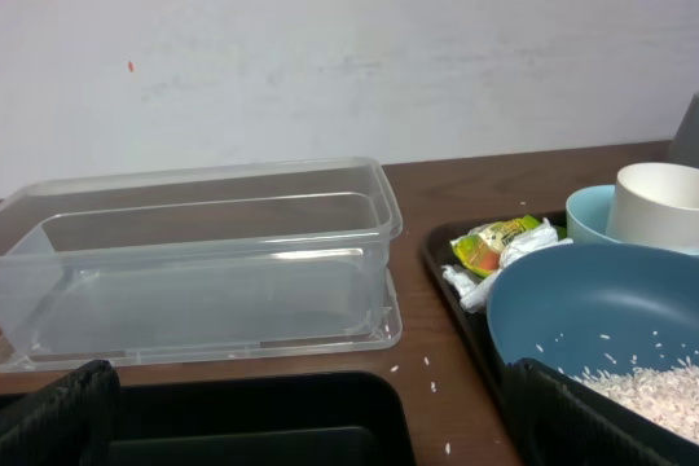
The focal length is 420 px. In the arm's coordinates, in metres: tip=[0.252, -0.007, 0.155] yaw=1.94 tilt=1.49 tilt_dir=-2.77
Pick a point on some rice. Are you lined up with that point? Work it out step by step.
Rice: at (673, 396)
Where the gripper would land if it went straight down: below the image
Error right in the image ~ 0.215 m
Error up in the image ~ 0.104 m
Image right, in the arm's axes = (cos(yaw), sin(yaw)) = (cos(1.94), sin(1.94)) = (-0.361, 0.933)
Image up, in the arm's axes = (-sin(yaw), cos(yaw)) = (-0.933, -0.361)
Move = error right * image right + error up * image up = 0.215 * (-0.361, 0.933) + 0.104 * (-0.933, -0.361) = (-0.175, 0.163) m
Target = tip + move = (0.252, -0.007) + (-0.175, 0.163) = (0.077, 0.156) m
Distance to move = sqrt((-0.175)**2 + 0.163**2) = 0.239 m
Lined up (within 0.02 m)? 0.239 >= 0.02, so no
